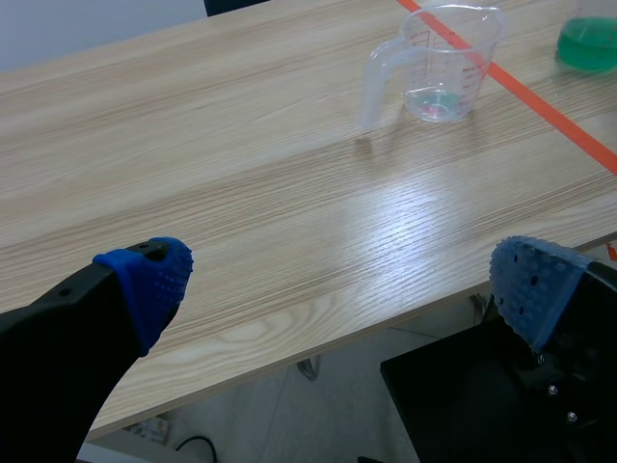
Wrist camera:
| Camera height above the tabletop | 10.5 inches |
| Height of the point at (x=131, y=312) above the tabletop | 7.4 inches |
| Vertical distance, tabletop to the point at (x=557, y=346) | 6.9 inches |
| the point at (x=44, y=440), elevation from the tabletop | 7.8 inches |
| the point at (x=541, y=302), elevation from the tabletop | 7.0 inches |
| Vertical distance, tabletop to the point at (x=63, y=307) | 8.2 inches |
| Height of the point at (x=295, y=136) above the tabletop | 0.0 inches |
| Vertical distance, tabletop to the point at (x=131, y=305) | 7.5 inches |
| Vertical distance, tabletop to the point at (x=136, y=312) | 7.4 inches |
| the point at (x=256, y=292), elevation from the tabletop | 0.0 inches |
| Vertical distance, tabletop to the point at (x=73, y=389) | 7.7 inches |
